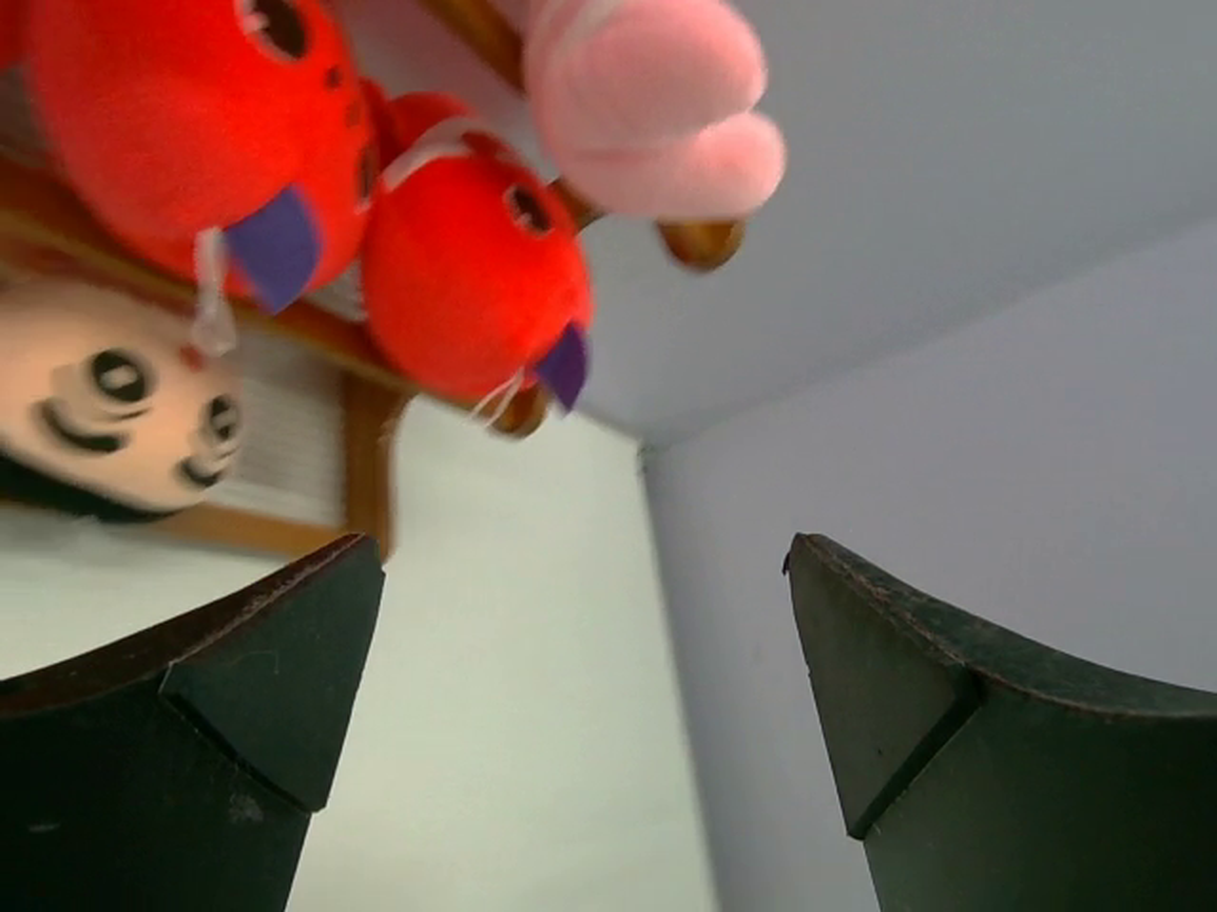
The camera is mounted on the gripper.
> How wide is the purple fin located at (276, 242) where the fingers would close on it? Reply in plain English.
2.7 cm wide.
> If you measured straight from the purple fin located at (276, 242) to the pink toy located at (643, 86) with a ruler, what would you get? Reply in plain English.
12.0 cm or so.
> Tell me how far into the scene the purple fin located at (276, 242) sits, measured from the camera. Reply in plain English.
Somewhere near 22.6 cm.
